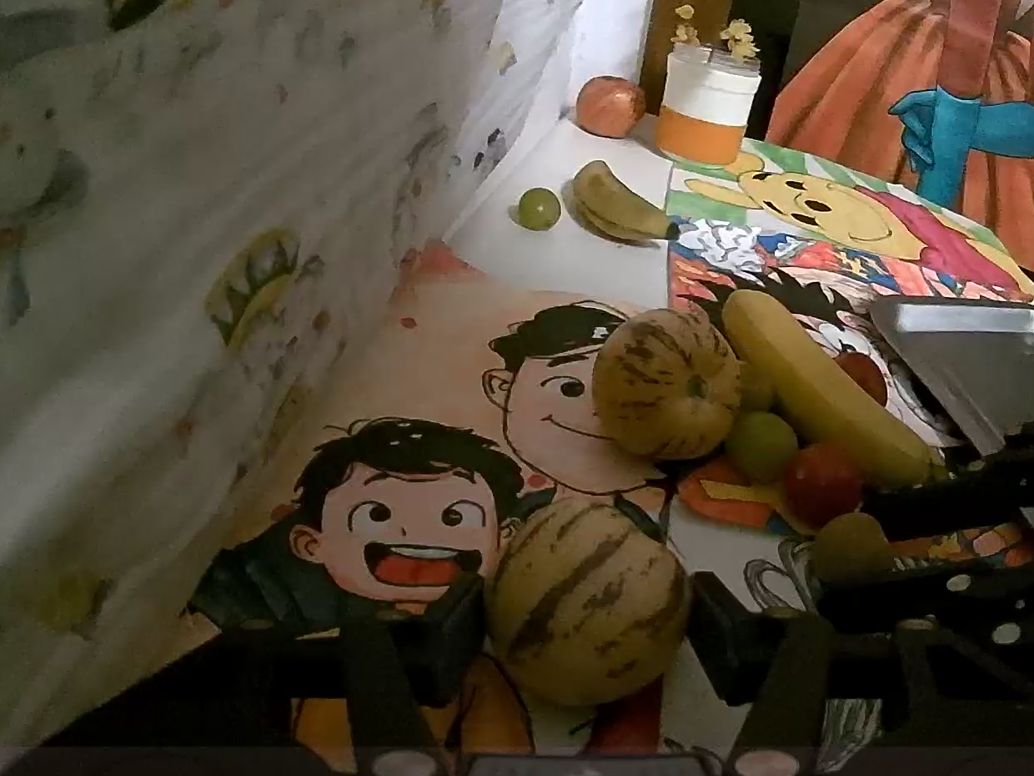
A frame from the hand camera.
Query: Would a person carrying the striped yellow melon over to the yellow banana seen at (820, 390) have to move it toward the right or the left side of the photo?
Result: Right
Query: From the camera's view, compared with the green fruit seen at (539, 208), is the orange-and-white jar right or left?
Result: Right
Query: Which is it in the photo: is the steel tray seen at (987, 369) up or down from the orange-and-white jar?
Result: Down
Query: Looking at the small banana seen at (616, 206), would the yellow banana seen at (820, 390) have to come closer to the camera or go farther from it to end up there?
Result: Farther
